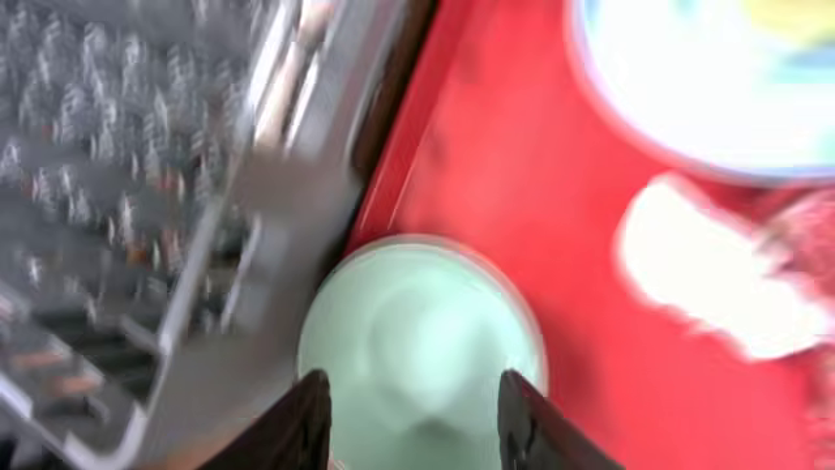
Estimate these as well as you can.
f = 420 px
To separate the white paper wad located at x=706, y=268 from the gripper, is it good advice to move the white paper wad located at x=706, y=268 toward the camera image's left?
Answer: no
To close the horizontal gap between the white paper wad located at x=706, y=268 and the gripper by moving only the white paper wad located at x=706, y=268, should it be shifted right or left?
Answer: left
